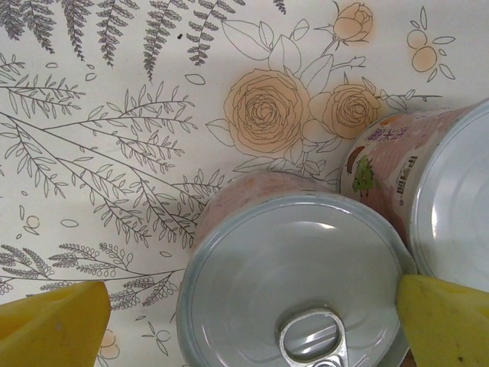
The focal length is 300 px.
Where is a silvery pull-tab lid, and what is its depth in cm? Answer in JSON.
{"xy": [326, 351], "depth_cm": 9.2}
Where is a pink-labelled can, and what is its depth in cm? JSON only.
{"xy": [416, 167], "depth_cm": 9.1}
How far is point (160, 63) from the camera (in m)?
0.13
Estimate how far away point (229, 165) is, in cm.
14.2
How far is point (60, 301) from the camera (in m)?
0.08
